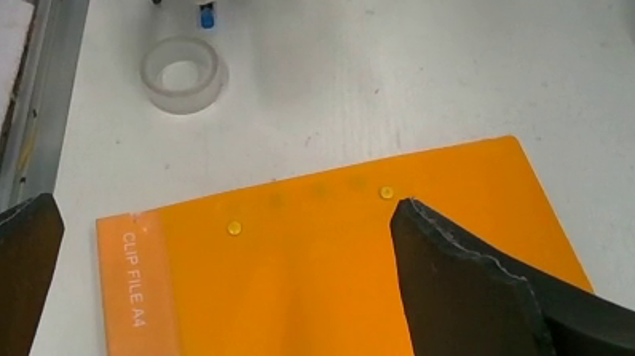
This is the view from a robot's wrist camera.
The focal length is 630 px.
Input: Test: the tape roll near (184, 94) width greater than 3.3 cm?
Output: Yep
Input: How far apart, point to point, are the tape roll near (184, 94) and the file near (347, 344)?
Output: Estimated: 17.7 cm.
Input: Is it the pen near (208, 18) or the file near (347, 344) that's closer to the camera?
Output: The file is in front.
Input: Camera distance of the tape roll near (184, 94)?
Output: Its depth is about 39.0 cm.
